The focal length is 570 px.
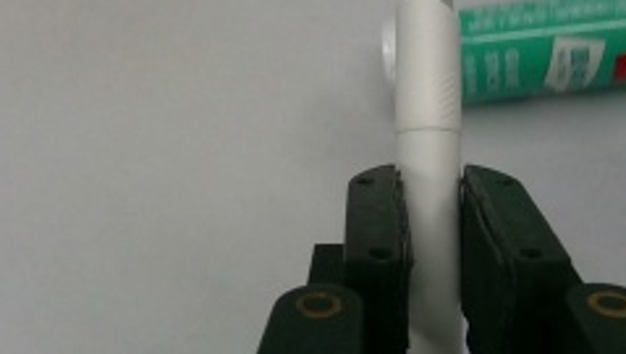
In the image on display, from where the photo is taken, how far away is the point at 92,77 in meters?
0.195

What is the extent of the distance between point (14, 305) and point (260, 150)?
8.7cm

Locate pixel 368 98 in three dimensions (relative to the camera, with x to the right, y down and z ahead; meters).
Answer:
(0.017, -0.023, 0.169)

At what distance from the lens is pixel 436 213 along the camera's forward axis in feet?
0.311

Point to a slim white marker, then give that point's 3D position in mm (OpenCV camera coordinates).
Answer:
(428, 108), at (20, -12, 95)

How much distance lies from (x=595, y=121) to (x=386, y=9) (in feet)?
0.233

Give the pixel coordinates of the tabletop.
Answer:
(61, 59)

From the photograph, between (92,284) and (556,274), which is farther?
(92,284)

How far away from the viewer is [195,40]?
0.619ft

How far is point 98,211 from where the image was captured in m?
0.182

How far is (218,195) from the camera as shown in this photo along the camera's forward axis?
173mm

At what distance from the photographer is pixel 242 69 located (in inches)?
7.16

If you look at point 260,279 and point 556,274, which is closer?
point 556,274

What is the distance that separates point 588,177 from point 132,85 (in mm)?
142

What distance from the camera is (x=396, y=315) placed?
0.074m

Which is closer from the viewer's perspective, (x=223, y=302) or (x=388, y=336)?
(x=388, y=336)

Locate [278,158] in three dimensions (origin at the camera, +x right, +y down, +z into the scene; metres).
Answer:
(-0.010, -0.005, 0.171)

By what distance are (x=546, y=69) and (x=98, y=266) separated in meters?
0.139

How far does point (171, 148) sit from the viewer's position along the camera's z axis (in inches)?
7.13

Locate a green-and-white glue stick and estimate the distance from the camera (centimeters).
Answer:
[595, 40], 13.2 centimeters
